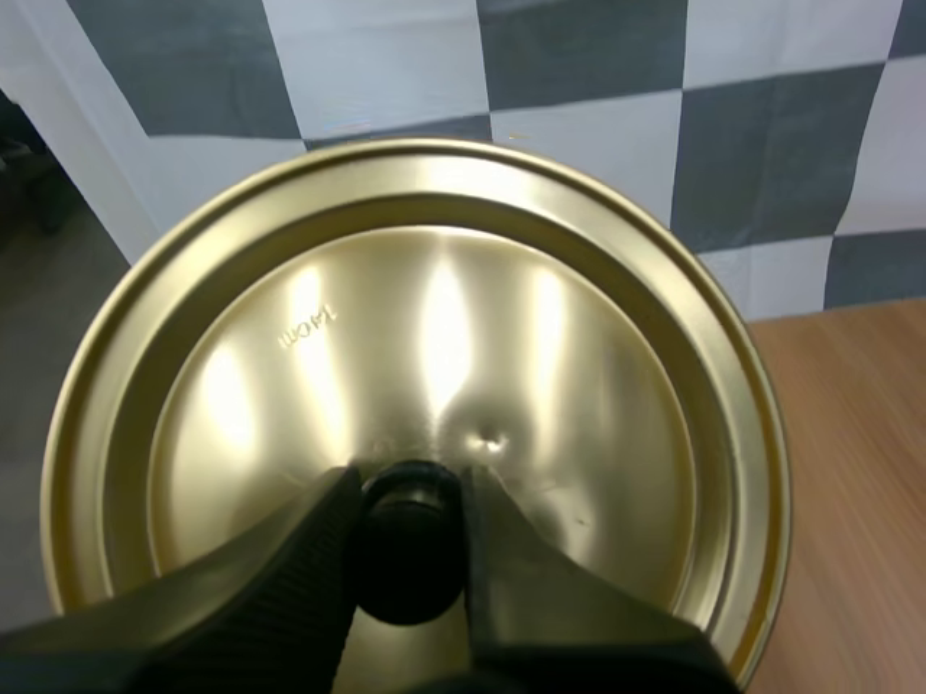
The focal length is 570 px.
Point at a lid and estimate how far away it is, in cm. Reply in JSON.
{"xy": [384, 302], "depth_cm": 14.9}
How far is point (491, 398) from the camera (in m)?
0.149
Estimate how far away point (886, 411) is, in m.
0.482
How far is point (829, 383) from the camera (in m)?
0.509
